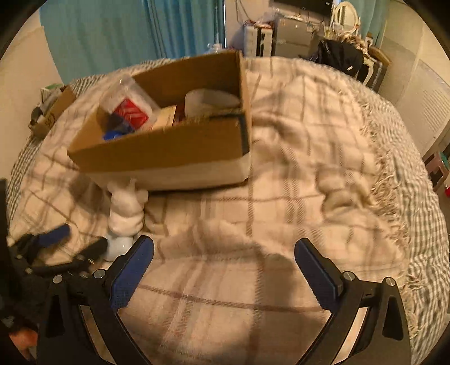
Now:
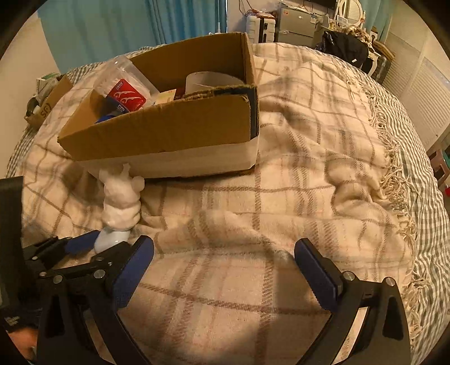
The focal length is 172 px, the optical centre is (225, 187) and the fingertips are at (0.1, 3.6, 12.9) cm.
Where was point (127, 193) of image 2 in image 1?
[132, 203]
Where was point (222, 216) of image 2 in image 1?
[218, 224]
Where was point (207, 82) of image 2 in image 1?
[205, 101]
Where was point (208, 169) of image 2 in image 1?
[205, 182]
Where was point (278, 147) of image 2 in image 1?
[269, 161]
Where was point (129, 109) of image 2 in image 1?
[133, 125]
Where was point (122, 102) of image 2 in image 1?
[126, 119]
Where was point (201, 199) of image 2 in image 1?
[199, 209]
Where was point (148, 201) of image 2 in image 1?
[151, 211]
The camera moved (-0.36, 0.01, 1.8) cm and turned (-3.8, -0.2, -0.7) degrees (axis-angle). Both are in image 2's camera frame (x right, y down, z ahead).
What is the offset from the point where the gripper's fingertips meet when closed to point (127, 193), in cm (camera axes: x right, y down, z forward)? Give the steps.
Match in image 1: (132, 203)
Lens distortion: too large to triangulate
Depth by eye: about 15.4 cm
Right of the camera: about -9.9 cm
Down from the camera: about 0.6 cm
Offset = (right, down, depth) - fingertips = (-9.9, 0.6, 15.4) - (0.1, 3.6, 12.9) = (-10.0, -3.0, 2.5) cm
If I closed now, would that point be between the fingertips? no
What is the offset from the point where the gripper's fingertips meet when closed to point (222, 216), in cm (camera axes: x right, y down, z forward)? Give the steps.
Match in image 1: (218, 224)
Lens distortion: small
With the camera's turn undone = (218, 224) rotated by (3.8, 0.2, 0.7) degrees = (218, 212)
Parallax in x = 218 - 222 = -4 px, too small to triangulate
Depth by eye: about 13.8 cm
Right of the camera = (x - centre x) * depth / focal length = (222 - 225) * 13.8 / 172 = -0.2 cm
Down from the camera = (y - centre y) * depth / focal length = (216 - 187) * 13.8 / 172 = 2.3 cm
Offset = (right, down, depth) - fingertips = (-0.2, 2.3, 13.8) - (0.1, 3.6, 12.9) = (-0.3, -1.3, 0.9) cm
If I closed now, would that point be between the fingertips? maybe
